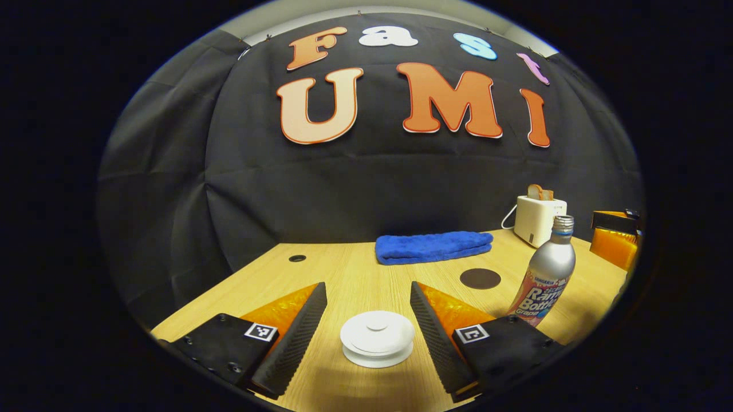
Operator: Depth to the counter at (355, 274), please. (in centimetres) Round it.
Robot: Somewhere near 44 centimetres.
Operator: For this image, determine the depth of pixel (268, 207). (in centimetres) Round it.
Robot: Depth: 61 centimetres.
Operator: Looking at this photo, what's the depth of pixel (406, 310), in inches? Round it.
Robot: Somewhere near 11 inches.
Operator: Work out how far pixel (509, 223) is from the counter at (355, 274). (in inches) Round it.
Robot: ~25 inches
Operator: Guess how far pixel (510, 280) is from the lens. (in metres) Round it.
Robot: 0.28 metres or so.
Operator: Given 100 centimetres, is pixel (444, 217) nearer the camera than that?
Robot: Yes
